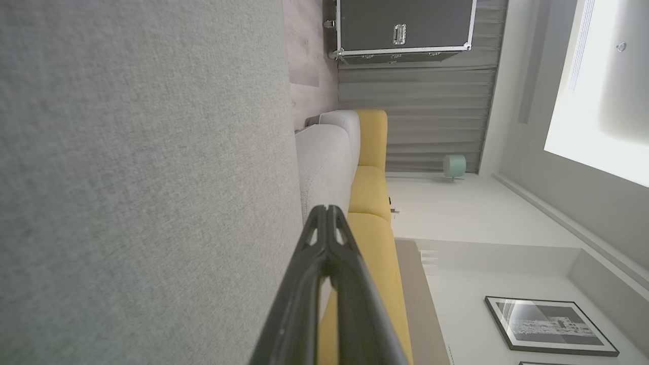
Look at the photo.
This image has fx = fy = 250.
Q1. What depth would a depth sensor at the camera report for the point at (454, 196)? Round it.
A1. Approximately 9 ft.

Q2. What's the distance from my viewpoint to the point at (560, 26)? Round it.
A2. Approximately 8 ft.

Q3. From the point at (454, 196), how far is the point at (560, 26)? Round it.
A3. Approximately 7 ft.

